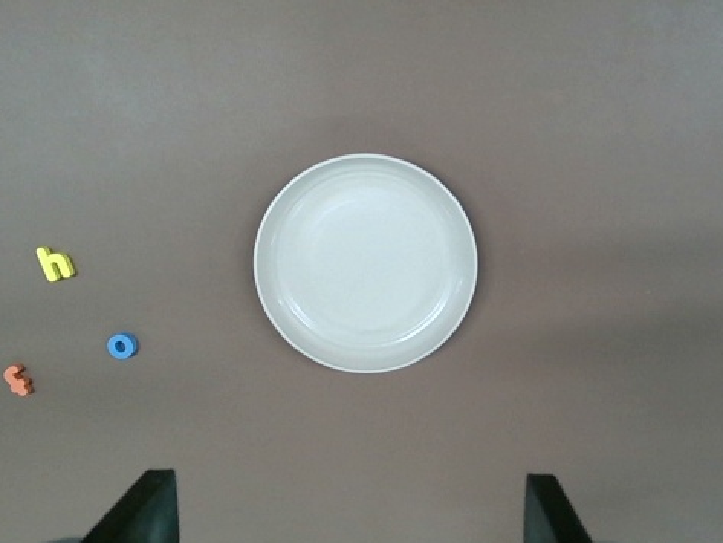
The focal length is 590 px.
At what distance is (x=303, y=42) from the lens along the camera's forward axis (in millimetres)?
514

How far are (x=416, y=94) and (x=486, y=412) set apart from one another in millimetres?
307

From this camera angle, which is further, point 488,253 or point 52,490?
point 52,490

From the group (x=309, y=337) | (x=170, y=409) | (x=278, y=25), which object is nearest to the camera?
(x=278, y=25)

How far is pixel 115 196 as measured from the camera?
1.816ft

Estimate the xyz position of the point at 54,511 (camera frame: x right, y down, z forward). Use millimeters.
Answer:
(-318, 249, 628)

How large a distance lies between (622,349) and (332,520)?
0.34m

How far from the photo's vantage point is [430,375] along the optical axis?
1.864 ft

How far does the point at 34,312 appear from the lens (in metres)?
0.58

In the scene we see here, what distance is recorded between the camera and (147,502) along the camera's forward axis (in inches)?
5.28

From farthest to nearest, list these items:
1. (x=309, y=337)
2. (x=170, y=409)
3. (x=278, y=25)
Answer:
(x=170, y=409), (x=309, y=337), (x=278, y=25)

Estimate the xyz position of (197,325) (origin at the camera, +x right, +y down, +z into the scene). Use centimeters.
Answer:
(-15.5, 5.1, 57.4)

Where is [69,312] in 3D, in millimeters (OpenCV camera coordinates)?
(-279, 40, 580)

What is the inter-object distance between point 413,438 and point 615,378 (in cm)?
20.4

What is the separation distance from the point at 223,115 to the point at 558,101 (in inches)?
11.63

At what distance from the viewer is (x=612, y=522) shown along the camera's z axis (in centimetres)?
58.6

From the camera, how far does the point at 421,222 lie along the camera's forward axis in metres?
0.53

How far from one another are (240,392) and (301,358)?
7.1 centimetres

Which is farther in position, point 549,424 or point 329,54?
point 549,424

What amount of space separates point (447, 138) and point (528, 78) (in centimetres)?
8.6

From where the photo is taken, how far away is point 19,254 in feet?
1.88

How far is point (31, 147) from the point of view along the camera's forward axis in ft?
1.80

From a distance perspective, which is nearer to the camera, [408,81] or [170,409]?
[408,81]
